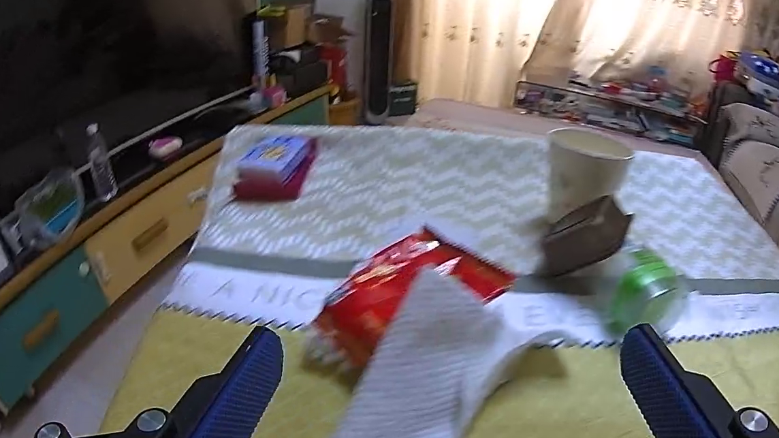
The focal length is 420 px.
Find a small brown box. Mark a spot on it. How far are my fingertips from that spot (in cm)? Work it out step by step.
Where the fingertips would meet: pixel (445, 327), depth ≈ 13.1 cm
Small brown box: pixel (586, 234), depth ≈ 29.5 cm
Forward = object depth − fingertip depth = 29.5 − 13.1 = 16.4 cm
Right of the fingertips ≈ 10.3 cm
Down from the fingertips ≈ -2.2 cm
Distance = √(forward² + right² + down²) = √(16.4² + 10.3² + (-2.2)²) = 19.5 cm
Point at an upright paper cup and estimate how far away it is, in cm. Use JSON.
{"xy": [586, 176], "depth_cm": 34.7}
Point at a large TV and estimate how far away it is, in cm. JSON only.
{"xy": [103, 54], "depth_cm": 97.4}
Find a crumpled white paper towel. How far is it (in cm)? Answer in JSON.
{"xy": [422, 381], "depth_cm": 18.5}
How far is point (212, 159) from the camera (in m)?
1.334
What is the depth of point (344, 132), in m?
0.473
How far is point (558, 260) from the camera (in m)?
0.314
